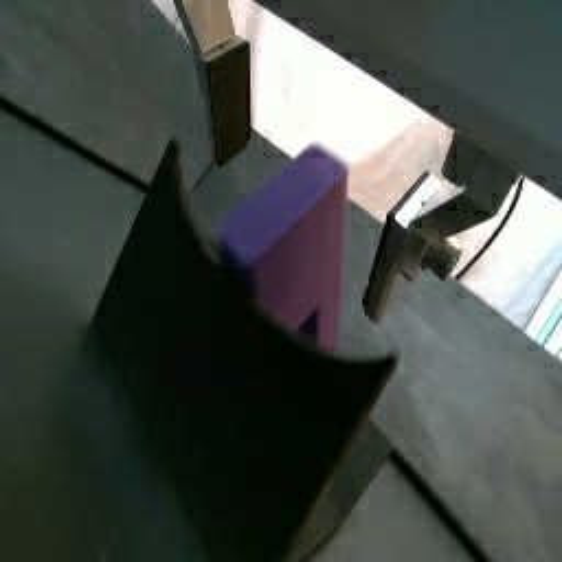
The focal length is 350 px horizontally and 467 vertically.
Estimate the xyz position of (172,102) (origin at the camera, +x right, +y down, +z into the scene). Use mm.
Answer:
(-144, -192, 482)

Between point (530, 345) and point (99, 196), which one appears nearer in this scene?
point (99, 196)

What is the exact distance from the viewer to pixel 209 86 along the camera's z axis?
0.137 m

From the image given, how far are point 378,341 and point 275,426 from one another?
0.894 feet

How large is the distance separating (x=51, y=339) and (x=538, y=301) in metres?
0.535

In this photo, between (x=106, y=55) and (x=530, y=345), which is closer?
(x=530, y=345)

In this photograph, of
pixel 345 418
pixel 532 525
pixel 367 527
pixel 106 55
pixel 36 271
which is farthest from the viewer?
pixel 106 55

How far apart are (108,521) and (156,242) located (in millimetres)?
81

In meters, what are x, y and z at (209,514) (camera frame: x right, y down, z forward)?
(-0.022, 0.058, 0.114)

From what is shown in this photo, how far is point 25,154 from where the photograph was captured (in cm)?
26.8

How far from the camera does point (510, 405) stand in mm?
319

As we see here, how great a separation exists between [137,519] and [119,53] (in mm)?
431

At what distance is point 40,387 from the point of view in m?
0.117

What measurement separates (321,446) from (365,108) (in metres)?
0.579

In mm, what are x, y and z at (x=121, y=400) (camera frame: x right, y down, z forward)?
(-62, 36, 138)

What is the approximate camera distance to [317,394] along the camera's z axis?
101mm

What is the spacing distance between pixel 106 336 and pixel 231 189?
14.50 inches

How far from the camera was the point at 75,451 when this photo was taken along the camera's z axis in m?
0.108

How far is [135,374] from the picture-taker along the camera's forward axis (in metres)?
0.144

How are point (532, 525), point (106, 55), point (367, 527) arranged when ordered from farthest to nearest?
point (106, 55) → point (532, 525) → point (367, 527)

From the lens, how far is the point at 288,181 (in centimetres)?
13.3

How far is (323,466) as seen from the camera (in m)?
0.098

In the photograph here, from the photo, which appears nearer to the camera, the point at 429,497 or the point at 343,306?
the point at 429,497
